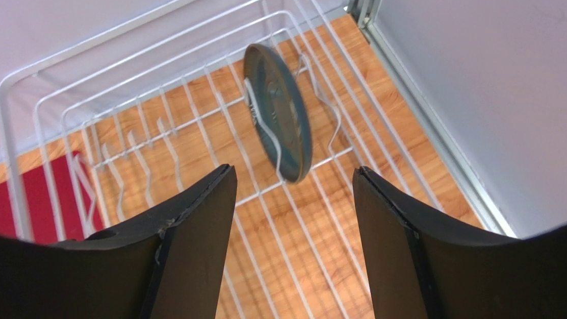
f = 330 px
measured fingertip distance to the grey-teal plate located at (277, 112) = 15 cm.
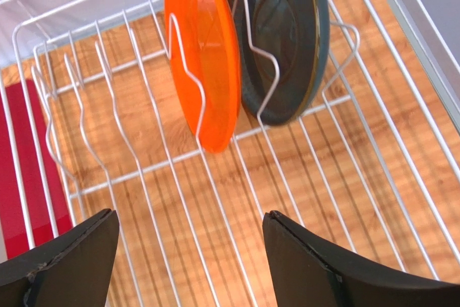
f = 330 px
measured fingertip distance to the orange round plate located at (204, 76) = 13 cm.
